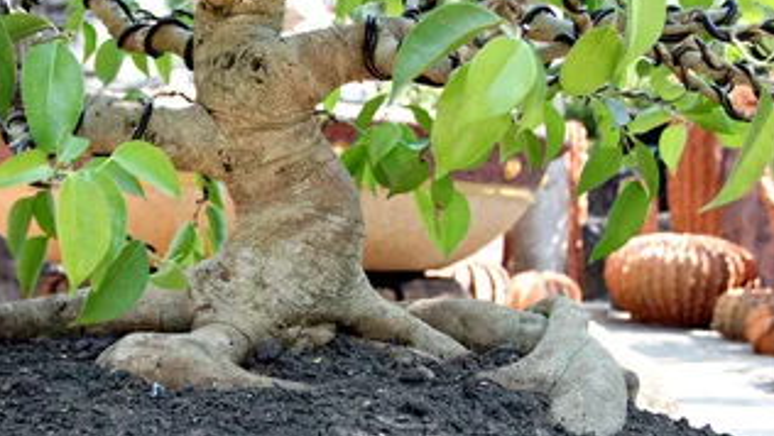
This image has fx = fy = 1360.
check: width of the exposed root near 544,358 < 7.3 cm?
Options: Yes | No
Yes

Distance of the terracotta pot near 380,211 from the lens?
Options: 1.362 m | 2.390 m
1.362 m

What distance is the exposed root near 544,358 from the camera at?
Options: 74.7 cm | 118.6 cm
74.7 cm

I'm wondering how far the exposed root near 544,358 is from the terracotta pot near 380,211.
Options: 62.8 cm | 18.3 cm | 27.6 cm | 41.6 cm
62.8 cm

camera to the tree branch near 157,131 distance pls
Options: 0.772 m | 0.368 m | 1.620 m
0.772 m

